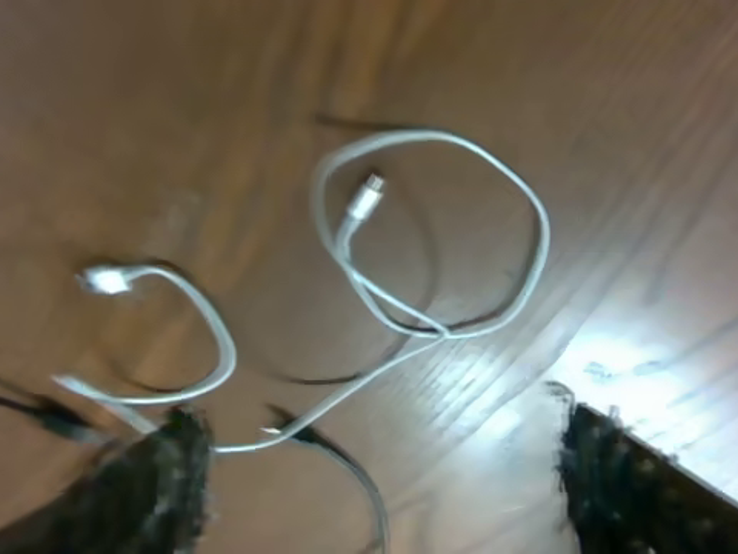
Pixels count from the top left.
**quick check: the surface at 129,53 or the surface at 458,507 closer to cam?**
the surface at 129,53

**does the camera sit more than 13 cm from the surface at 129,299**
yes

**At what distance from the camera does the surface at 259,299 appear? Give it in centimetres.**
28.0 cm

**What distance is the surface at 452,380 from the camera at? Give it in centimetres.**
28.5 cm

**How far from the camera would you say the surface at 179,483 is? Give it in centimetres.**
8.3 cm

**Quick one: depth of the surface at 644,373? Give it in centimetres.**
27.2 cm

**Determine the distance from the surface at 452,380 to the surface at 129,299. Give it in centimetres.**
19.2 cm

**Please give distance of the surface at 259,299 from the surface at 129,53. Give it in centimetres.**
13.9 cm

